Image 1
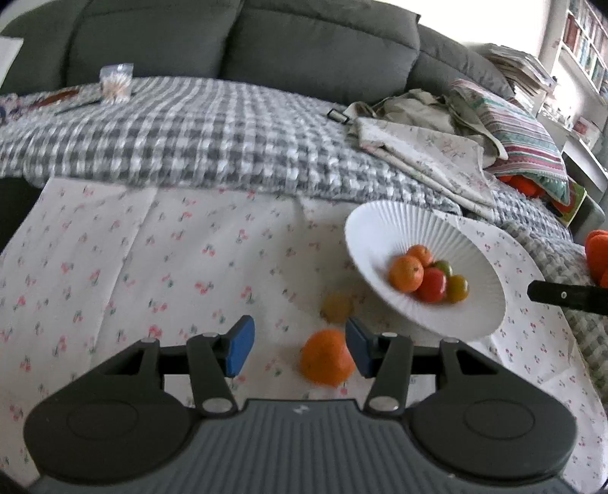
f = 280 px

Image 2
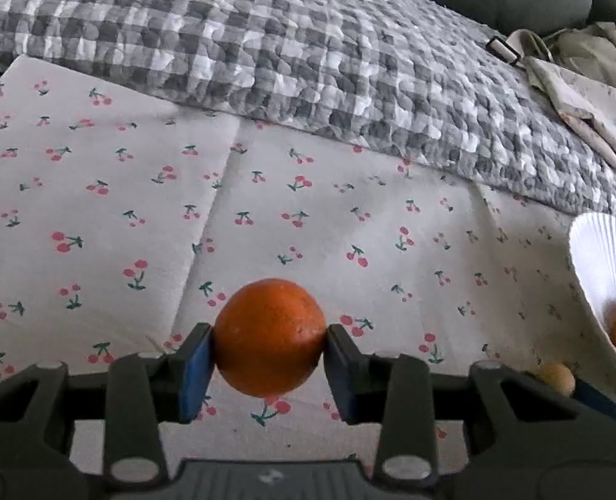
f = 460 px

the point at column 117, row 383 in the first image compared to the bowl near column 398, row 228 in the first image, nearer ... The point at column 117, row 383 in the first image
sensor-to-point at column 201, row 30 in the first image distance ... 608 mm
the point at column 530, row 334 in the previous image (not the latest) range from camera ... 281 mm
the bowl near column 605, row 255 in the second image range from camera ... 311 mm
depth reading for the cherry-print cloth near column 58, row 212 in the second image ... 219 mm
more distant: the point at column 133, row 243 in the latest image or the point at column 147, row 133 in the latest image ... The point at column 147, row 133 in the latest image
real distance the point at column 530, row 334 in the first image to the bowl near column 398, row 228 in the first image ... 246 mm
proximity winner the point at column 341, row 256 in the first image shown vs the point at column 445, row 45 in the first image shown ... The point at column 341, row 256 in the first image shown
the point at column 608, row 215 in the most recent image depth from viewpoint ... 327 mm
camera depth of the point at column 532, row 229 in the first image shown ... 513 mm
